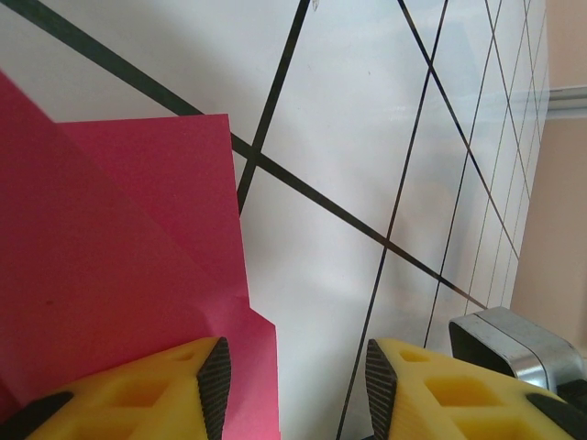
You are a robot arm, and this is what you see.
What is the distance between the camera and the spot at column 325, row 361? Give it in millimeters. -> About 148 mm.
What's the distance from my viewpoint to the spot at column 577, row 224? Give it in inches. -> I'd say 23.4 in.
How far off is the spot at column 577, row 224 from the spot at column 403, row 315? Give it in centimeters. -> Around 56.4 cm.
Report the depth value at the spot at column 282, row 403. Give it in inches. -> Somewhere near 5.1 in.
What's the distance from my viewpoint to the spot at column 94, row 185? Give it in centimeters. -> Around 6.8 cm.
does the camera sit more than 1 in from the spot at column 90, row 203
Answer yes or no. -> yes
